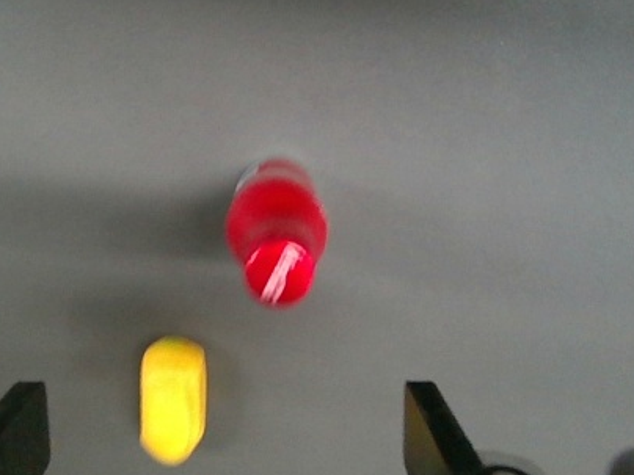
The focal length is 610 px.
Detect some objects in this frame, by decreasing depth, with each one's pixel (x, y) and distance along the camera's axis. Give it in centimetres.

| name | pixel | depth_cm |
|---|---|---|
| yellow block | [173, 394] | 38.5 |
| red bottle | [276, 224] | 25.2 |

